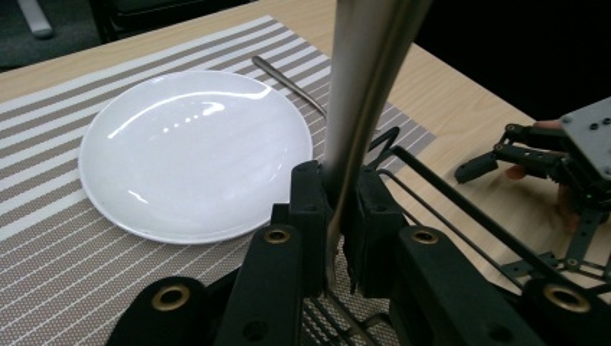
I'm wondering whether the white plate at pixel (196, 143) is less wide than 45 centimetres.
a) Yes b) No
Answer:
a) Yes
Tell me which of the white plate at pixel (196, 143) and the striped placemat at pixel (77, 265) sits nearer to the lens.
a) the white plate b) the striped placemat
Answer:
b) the striped placemat
